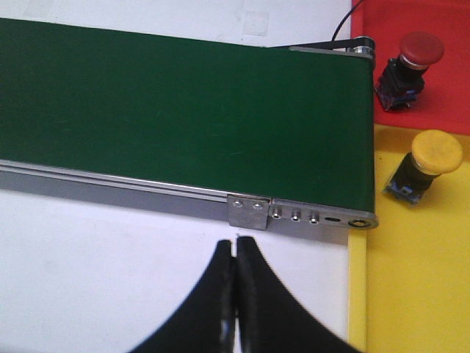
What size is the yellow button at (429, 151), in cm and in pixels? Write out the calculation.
True size ≈ 3.7 cm
Endpoints: (412, 151), (462, 151)
Apparent size = 462 - 412 = 50 px
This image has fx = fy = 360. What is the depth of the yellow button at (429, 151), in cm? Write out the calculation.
Distance from the camera = focal length · true size / apparent size = 360 · 3.7 / 50 = 26.6 cm
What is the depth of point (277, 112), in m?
0.31
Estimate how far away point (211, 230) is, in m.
0.33
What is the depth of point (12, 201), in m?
0.35
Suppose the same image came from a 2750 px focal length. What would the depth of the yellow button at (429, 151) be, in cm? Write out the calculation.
Distance from the camera = focal length · true size / apparent size = 2750 · 3.7 / 50 = 203.5 cm
